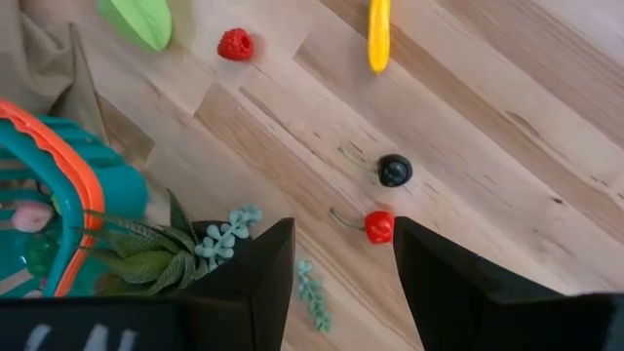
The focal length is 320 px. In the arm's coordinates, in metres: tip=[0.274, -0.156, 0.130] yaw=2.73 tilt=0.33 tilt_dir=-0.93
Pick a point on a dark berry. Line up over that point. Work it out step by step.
Dark berry: pixel (394, 170)
Spot straight below the gripper: (381, 170)
Offset right in the image ≈ 0.009 m
Offset up in the image ≈ 0.000 m
Image right, in the arm's axes = (cos(yaw), sin(yaw)) = (cos(2.73), sin(2.73)) = (-0.916, 0.400)
Image up, in the arm's axes = (-sin(yaw), cos(yaw)) = (-0.400, -0.916)
Move = offset right · image right + offset up · image up = 0.009 · (-0.916, 0.400) + 0.000 · (-0.400, -0.916) = (-0.008, 0.004) m
Goal = tip + move = (0.274, -0.156) + (-0.008, 0.004) = (0.266, -0.152) m
Length of the move = √((-0.008)² + 0.004²) = 0.009 m
Lined up before the move (within 0.02 m)? 0.009 < 0.02, so yes
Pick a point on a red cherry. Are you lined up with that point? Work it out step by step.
Red cherry: pixel (378, 226)
Spot straight below the gripper: (381, 170)
Offset right in the image ≈ -0.001 m
Offset up in the image ≈ -0.044 m
Image right, in the arm's axes = (cos(yaw), sin(yaw)) = (cos(2.73), sin(2.73)) = (-0.916, 0.400)
Image up, in the arm's axes = (-sin(yaw), cos(yaw)) = (-0.400, -0.916)
Move = offset right · image right + offset up · image up = -0.001 · (-0.916, 0.400) + (-0.044) · (-0.400, -0.916) = (0.019, 0.040) m
Goal = tip + move = (0.274, -0.156) + (0.019, 0.040) = (0.293, -0.116) m
Length of the move = √(0.019² + 0.040²) = 0.044 m
Lined up (within 0.02 m)? 0.044 ≥ 0.02, so no
